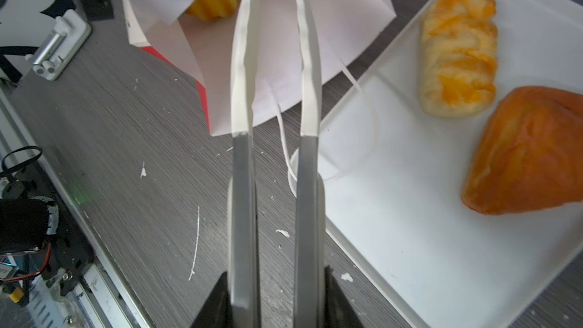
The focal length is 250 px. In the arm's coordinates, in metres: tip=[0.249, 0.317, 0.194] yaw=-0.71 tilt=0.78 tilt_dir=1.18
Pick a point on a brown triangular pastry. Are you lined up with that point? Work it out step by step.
Brown triangular pastry: pixel (556, 151)
Spot straight below the gripper: (275, 283)
Offset right in the picture ≈ 0.179 m
Offset up in the picture ≈ 0.065 m
Picture right, in the arm's axes = (cos(yaw), sin(yaw)) = (cos(-0.71), sin(-0.71)) = (0.758, -0.652)
Picture up, in the arm's axes = (-sin(yaw), cos(yaw)) = (0.652, 0.758)
Move = offset right * picture right + offset up * picture up = 0.179 * (0.758, -0.652) + 0.065 * (0.652, 0.758) = (0.178, -0.067) m
Goal = tip + move = (0.249, 0.317) + (0.178, -0.067) = (0.427, 0.250) m
Distance to move = sqrt(0.178^2 + (-0.067)^2) = 0.190 m
Lined up (within 0.02 m)? 0.190 >= 0.02, so no
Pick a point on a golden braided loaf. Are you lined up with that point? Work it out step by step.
Golden braided loaf: pixel (458, 53)
Spot straight below the gripper: (275, 283)
Offset right in the picture ≈ 0.128 m
Offset up in the picture ≈ 0.151 m
Picture right, in the arm's axes = (cos(yaw), sin(yaw)) = (cos(-0.71), sin(-0.71)) = (0.758, -0.652)
Picture up, in the arm's axes = (-sin(yaw), cos(yaw)) = (0.652, 0.758)
Move = offset right * picture right + offset up * picture up = 0.128 * (0.758, -0.652) + 0.151 * (0.652, 0.758) = (0.195, 0.031) m
Goal = tip + move = (0.249, 0.317) + (0.195, 0.031) = (0.444, 0.348) m
Distance to move = sqrt(0.195^2 + 0.031^2) = 0.197 m
Lined up (within 0.02 m)? 0.197 >= 0.02, so no
